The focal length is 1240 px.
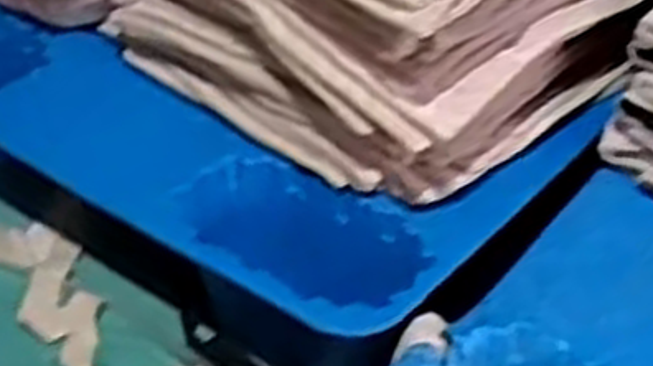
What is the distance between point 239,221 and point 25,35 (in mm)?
331

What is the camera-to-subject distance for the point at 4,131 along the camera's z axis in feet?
3.711

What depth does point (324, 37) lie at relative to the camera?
1002mm

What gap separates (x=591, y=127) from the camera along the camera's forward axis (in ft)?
3.707

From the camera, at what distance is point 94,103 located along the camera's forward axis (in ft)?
3.845

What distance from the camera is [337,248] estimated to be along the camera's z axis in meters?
1.069

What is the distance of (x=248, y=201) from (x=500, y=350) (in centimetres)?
27.3

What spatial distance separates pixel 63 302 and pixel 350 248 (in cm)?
27.8

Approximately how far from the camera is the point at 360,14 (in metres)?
0.961

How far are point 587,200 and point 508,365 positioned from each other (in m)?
0.187

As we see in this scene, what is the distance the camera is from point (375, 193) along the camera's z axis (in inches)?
42.28

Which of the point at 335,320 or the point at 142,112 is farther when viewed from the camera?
the point at 142,112

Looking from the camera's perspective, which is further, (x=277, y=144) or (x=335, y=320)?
(x=277, y=144)

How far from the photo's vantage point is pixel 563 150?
1.118 metres

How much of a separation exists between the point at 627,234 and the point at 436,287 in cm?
18.6

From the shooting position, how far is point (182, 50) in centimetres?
115.7

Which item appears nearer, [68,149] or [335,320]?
[335,320]

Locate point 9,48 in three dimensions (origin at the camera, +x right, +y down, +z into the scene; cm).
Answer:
(-31.4, -13.3, 122.6)

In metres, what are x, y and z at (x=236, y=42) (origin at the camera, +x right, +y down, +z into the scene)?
(-0.080, -0.126, 1.106)

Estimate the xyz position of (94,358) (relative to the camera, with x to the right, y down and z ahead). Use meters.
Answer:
(-0.206, 0.156, 1.094)

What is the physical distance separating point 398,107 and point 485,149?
0.122 metres
